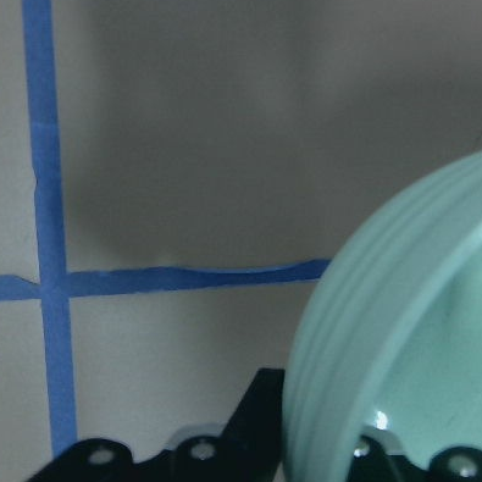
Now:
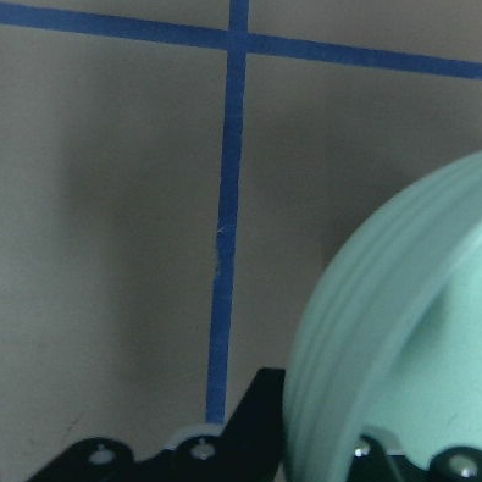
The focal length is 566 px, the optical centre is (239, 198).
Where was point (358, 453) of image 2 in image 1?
on the gripper
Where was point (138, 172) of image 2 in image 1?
out of view
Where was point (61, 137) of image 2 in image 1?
out of view
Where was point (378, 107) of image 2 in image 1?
out of view
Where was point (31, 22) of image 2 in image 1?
out of view
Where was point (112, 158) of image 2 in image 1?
out of view
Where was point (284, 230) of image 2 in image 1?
out of view
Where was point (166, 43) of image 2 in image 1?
out of view
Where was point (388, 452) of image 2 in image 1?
on the gripper
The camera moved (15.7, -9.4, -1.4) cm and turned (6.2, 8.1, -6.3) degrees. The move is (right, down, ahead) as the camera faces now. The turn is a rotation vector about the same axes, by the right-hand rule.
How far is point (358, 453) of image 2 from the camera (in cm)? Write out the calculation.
In image 1: it moves with the camera, so can't triangulate
Depth ~ 11.0 cm
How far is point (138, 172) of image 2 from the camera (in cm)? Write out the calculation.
In image 1: out of view, so can't triangulate
Depth ~ 26.5 cm
